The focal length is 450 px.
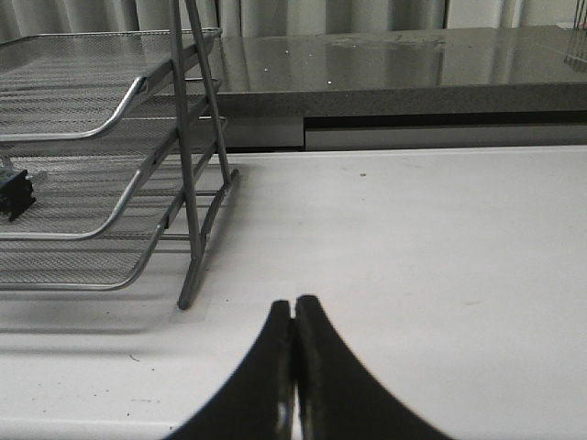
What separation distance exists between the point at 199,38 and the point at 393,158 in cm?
32.7

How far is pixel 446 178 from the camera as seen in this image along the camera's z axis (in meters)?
0.587

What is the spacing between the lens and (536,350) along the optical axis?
331mm

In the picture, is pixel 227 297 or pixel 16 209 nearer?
pixel 16 209

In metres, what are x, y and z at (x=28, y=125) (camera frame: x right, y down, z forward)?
(-0.192, -0.062, 0.335)

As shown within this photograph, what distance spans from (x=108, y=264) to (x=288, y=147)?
1.130 ft

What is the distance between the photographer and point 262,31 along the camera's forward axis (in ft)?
4.009

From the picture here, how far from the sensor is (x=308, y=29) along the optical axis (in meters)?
1.201

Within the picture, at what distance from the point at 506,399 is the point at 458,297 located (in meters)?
0.101

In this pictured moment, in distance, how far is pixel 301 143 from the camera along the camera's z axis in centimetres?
69.1

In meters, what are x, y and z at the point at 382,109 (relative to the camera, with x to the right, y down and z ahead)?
(0.130, -0.143, 0.647)

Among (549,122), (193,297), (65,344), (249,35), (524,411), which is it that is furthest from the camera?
(249,35)

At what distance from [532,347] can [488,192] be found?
0.254 m

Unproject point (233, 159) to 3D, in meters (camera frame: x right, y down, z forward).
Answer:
(-0.086, -0.076, 0.676)

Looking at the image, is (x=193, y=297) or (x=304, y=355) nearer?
(x=304, y=355)

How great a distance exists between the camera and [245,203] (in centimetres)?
55.2

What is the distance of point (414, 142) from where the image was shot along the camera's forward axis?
0.677 metres

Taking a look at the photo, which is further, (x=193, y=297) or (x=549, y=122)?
(x=549, y=122)

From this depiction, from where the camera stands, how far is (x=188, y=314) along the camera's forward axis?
38.1 centimetres

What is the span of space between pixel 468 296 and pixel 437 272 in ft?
0.123

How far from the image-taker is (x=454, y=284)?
40.0 centimetres

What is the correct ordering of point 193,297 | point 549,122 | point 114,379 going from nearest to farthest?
point 114,379
point 193,297
point 549,122

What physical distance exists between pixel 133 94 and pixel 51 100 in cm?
11.9
